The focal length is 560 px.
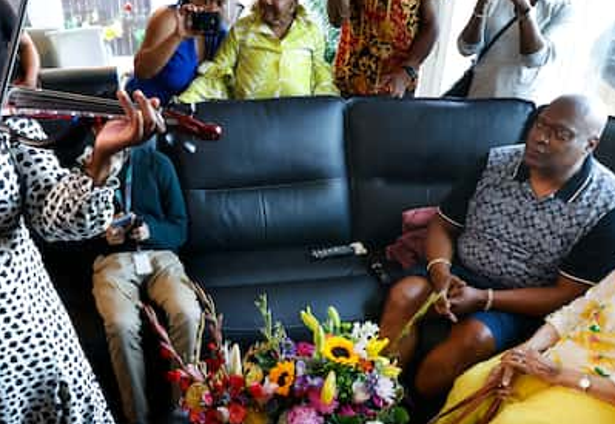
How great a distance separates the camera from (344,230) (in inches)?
89.2

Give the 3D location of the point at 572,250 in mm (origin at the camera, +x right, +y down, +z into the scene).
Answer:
(782, 127, 1762)

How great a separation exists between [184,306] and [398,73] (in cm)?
146

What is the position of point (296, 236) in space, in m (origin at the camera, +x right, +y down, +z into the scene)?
(-0.05, 0.11, 2.21)

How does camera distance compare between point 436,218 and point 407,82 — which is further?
point 407,82

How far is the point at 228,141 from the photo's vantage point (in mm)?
2155

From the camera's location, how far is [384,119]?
2.29m

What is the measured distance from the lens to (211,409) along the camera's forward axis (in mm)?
1277

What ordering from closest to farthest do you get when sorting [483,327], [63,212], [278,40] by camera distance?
[63,212] → [483,327] → [278,40]

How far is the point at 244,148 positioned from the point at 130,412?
105cm

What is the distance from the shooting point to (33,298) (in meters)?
0.96

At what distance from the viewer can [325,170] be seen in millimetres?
2273

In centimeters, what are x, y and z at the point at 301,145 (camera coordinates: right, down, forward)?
(-3, -24, 223)

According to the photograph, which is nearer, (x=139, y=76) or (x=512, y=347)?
(x=512, y=347)

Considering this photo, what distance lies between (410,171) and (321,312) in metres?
0.76

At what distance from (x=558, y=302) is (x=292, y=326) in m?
0.80

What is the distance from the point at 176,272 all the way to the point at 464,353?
3.10 ft

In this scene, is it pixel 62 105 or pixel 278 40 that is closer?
pixel 62 105

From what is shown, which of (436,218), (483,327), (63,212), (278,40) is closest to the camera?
(63,212)

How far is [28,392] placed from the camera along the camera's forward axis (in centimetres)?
98

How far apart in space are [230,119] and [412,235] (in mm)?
805

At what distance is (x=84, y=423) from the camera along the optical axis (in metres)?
1.06

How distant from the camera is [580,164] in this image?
1.74 metres
